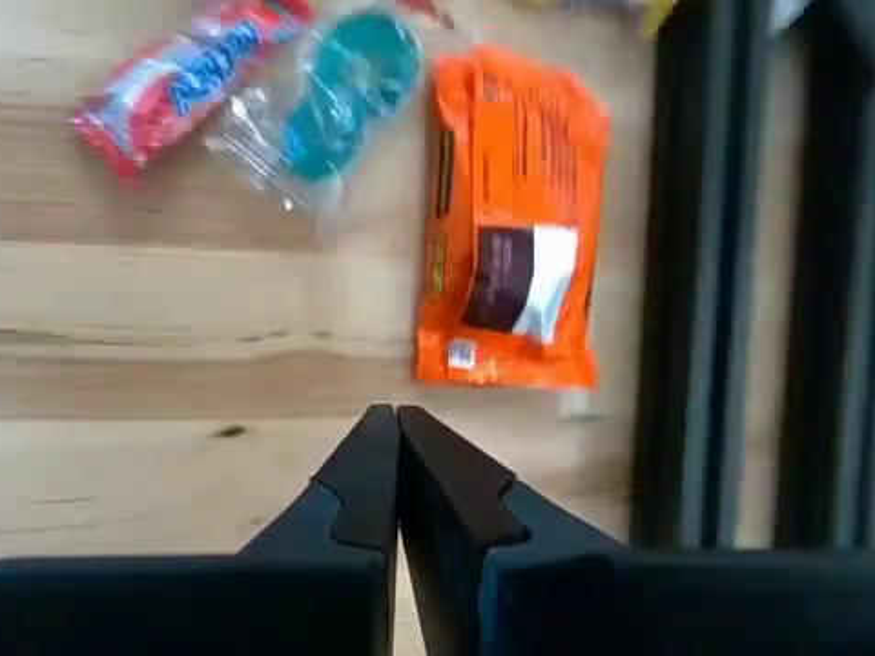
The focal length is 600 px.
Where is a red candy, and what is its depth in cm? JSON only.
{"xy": [185, 71], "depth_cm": 13.8}
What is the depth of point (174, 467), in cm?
15.4
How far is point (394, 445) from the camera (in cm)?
8.6
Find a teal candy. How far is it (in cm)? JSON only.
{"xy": [367, 64], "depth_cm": 14.8}
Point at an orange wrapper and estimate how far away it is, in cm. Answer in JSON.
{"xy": [522, 121], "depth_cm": 15.6}
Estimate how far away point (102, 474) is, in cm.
15.0
